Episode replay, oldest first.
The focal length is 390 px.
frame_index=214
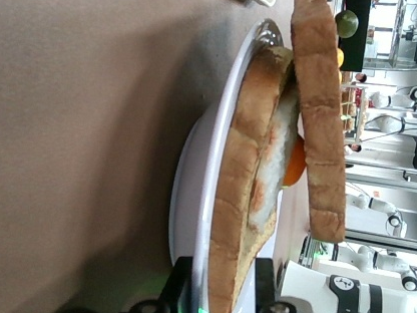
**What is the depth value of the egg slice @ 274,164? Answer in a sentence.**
Along the camera's viewing axis, the egg slice @ 274,164 is 19.5 cm out.

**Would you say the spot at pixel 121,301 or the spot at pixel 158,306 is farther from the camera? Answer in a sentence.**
Out of the spot at pixel 121,301 and the spot at pixel 158,306, the one further from the camera is the spot at pixel 121,301.

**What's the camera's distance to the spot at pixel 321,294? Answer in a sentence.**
The camera is separated from the spot at pixel 321,294 by 69.1 cm.

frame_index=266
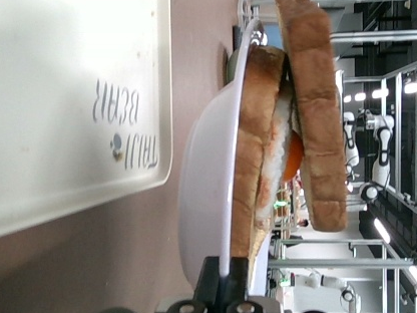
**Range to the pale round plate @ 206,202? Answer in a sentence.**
Relative to the camera, the pale round plate @ 206,202 sits at a depth of 17.3 cm.

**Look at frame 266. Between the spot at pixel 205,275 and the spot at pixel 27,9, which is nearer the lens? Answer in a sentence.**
Out of the spot at pixel 27,9 and the spot at pixel 205,275, closest to the camera is the spot at pixel 205,275.

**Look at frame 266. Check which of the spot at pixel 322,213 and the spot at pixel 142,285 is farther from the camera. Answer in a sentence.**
Comparing how far the spot at pixel 322,213 and the spot at pixel 142,285 are from the camera, the farther is the spot at pixel 142,285.

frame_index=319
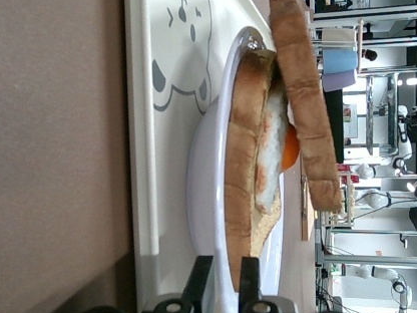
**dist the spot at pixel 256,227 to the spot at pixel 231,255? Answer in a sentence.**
As the crow flies, the spot at pixel 256,227 to the spot at pixel 231,255 is 3.0 cm.

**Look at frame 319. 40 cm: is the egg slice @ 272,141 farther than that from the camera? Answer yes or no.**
No.

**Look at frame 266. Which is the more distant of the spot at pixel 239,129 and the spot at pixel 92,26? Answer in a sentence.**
Checking the spot at pixel 239,129 against the spot at pixel 92,26, the farther from the camera turns out to be the spot at pixel 92,26.

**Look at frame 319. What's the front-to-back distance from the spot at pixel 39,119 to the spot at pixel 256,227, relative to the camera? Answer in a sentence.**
Subtracting the depth of the spot at pixel 39,119 from that of the spot at pixel 256,227 gives 9.6 cm.

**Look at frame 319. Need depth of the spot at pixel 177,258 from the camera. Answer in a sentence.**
The range from the camera to the spot at pixel 177,258 is 21.7 cm.

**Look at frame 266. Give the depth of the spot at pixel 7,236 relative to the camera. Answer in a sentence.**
The camera sees the spot at pixel 7,236 at a depth of 19.6 cm.

